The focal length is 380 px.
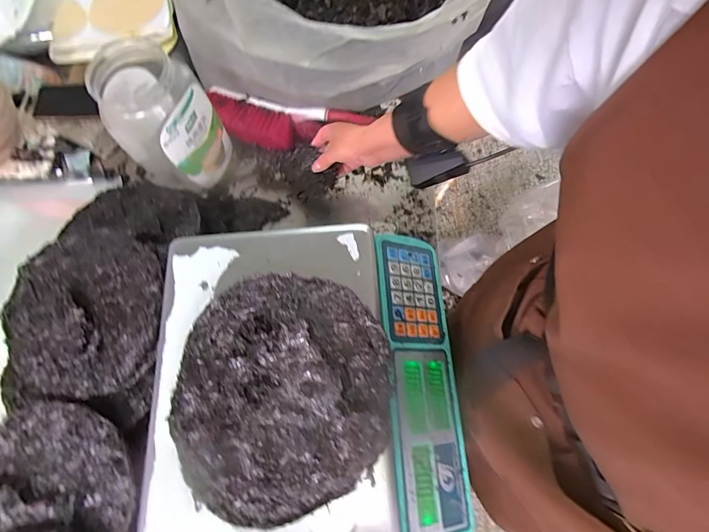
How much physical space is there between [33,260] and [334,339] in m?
0.419

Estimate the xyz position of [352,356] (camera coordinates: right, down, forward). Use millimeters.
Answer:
(-2, 86, 363)

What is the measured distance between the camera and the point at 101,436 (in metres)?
0.435

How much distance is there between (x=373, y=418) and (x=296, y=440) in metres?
0.068

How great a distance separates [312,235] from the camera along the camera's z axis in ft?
1.455

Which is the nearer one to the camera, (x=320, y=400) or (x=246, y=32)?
(x=320, y=400)

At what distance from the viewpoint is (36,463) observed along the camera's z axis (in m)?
0.435

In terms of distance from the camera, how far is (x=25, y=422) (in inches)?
17.51

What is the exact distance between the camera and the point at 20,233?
2.468 feet

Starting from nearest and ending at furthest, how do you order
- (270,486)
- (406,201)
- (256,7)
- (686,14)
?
(686,14)
(270,486)
(256,7)
(406,201)

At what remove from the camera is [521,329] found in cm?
31.7

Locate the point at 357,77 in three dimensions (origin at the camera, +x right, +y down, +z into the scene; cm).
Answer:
(0.5, -30.8, 62.7)

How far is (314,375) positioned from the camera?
1.124 ft

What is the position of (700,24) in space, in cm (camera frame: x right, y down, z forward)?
(13.3, -9.3, 14.7)

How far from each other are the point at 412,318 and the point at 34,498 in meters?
0.459

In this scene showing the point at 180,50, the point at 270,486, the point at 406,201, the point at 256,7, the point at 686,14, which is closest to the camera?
the point at 686,14

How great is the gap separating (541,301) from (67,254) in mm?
559

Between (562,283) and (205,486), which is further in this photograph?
(205,486)

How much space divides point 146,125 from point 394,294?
0.425 m

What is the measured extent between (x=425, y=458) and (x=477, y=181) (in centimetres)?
122.9

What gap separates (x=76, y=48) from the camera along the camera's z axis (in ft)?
2.464

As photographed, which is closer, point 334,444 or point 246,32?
point 334,444

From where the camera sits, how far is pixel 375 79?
2.079 ft
